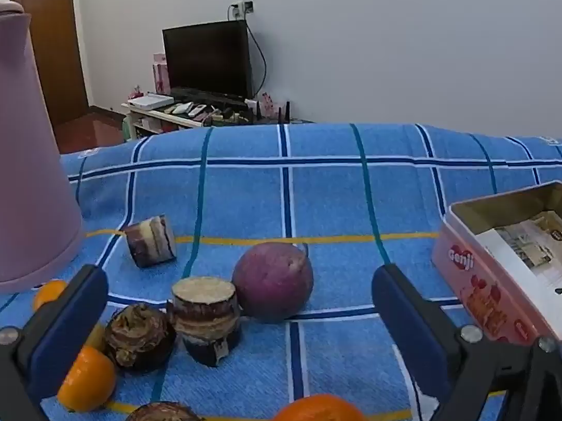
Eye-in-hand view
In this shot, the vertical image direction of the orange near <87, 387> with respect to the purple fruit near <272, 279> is down.
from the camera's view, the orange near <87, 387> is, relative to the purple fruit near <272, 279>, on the left.
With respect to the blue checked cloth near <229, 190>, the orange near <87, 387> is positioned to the left in the frame.
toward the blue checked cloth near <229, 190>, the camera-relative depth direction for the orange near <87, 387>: farther
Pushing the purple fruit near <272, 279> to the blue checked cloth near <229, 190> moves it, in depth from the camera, farther
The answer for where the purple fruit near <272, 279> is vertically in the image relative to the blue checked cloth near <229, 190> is down.
